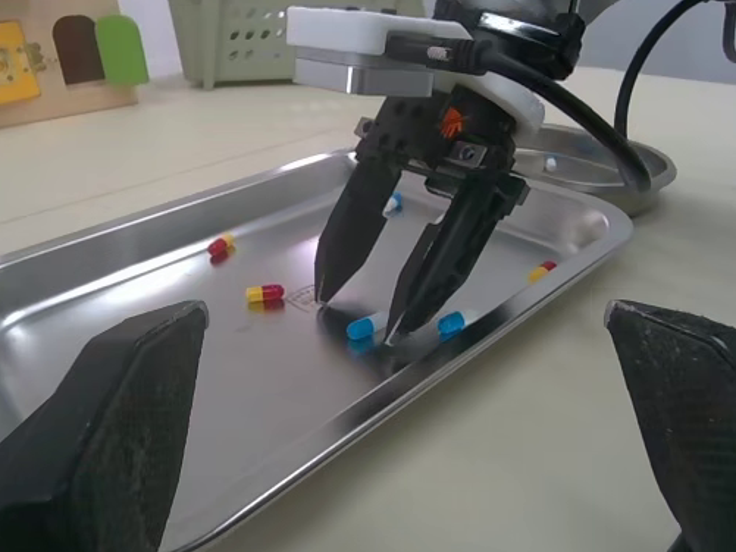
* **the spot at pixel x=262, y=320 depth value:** 26.3 cm
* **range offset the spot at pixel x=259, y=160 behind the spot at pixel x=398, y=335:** 23.5 cm
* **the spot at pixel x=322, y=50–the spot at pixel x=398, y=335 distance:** 11.3 cm
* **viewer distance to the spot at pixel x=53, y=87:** 61.7 cm
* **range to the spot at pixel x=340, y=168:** 41.0 cm
